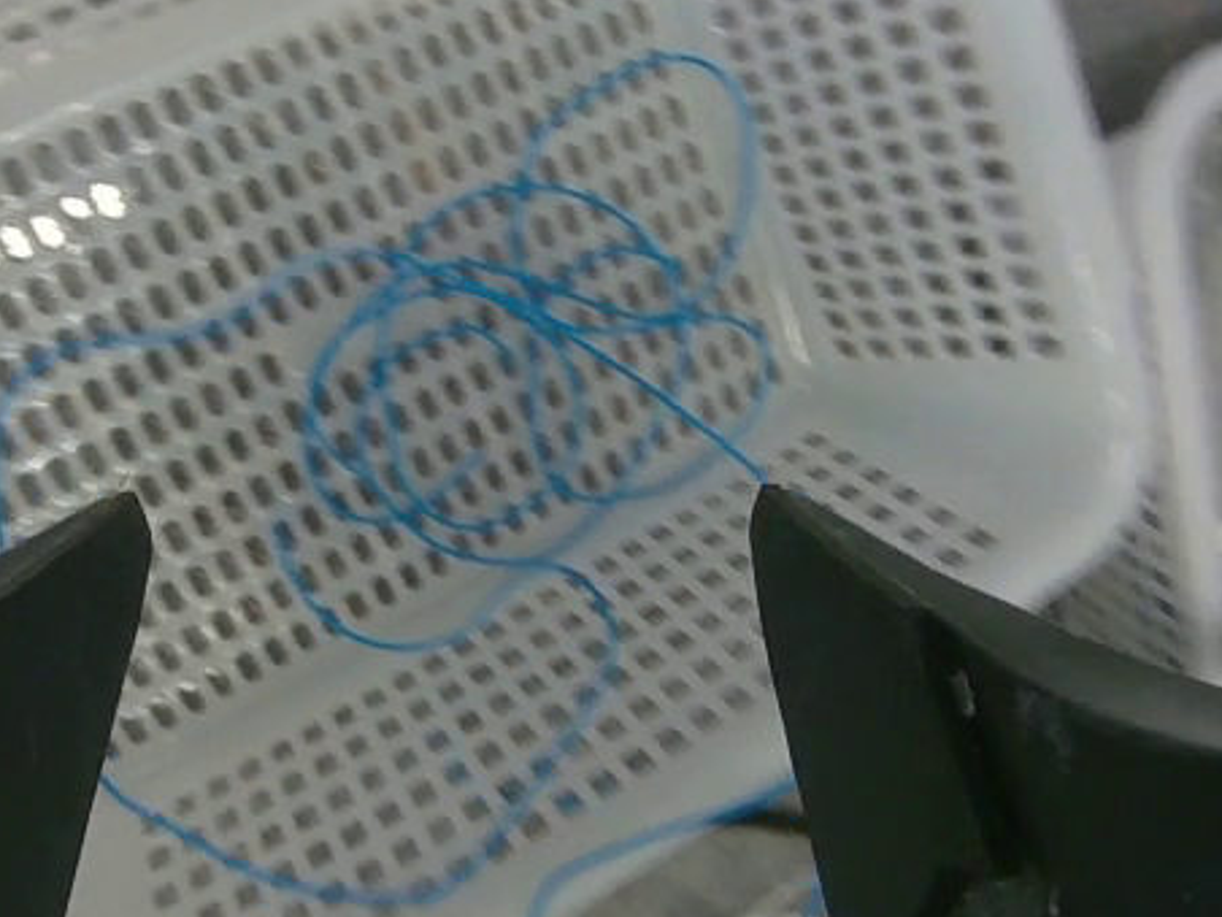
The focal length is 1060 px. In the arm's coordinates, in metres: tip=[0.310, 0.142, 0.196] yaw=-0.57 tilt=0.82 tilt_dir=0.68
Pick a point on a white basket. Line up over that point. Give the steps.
White basket: at (114, 25)
Where the gripper would land: (262, 390)
Error right in the image ~ -0.039 m
Error up in the image ~ 0.100 m
Image right, in the arm's axes = (cos(yaw), sin(yaw)) = (cos(-0.57), sin(-0.57)) = (0.842, -0.540)
Image up, in the arm's axes = (-sin(yaw), cos(yaw)) = (0.540, 0.842)
Move = error right * image right + error up * image up = -0.039 * (0.842, -0.540) + 0.100 * (0.540, 0.842) = (0.021, 0.105) m
New position = tip + move = (0.310, 0.142) + (0.021, 0.105) = (0.331, 0.247) m
Length of the move = sqrt(0.021**2 + 0.105**2) = 0.107 m
Lined up before the move (within 0.02 m)? 0.107 >= 0.02, so no
